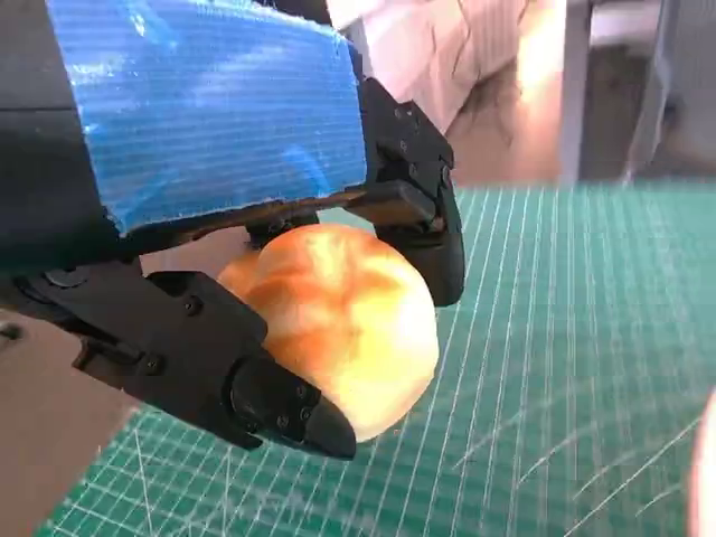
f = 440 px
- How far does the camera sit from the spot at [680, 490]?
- 5.9 inches.
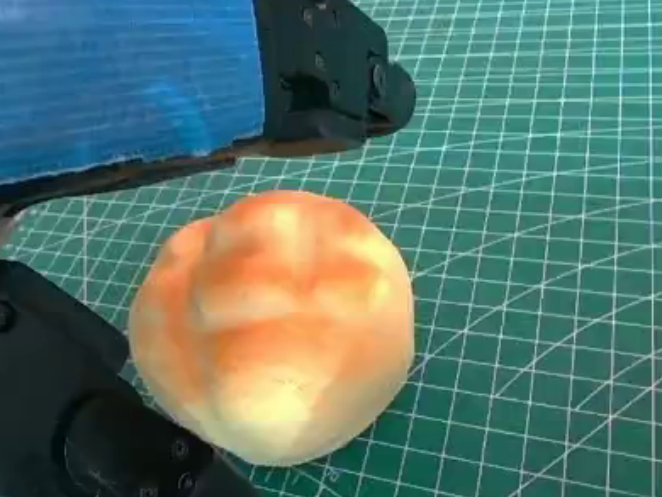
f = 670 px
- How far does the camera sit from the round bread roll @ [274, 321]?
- 6.1 inches.
